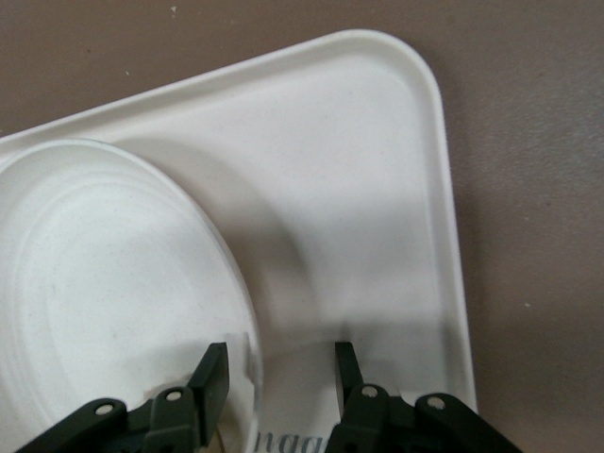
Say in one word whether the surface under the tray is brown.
Yes

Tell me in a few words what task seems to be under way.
Possibly handling tableware

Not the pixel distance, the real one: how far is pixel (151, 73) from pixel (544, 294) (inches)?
7.9

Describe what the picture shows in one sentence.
A round white dish sits on a white tray with rounded corners on a brown surface, with two black gripper fingers at the bottom edge.

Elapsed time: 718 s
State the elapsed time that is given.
The elapsed time is 718 s.

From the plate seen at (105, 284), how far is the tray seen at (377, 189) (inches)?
6.0

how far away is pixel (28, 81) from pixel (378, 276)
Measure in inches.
9.0

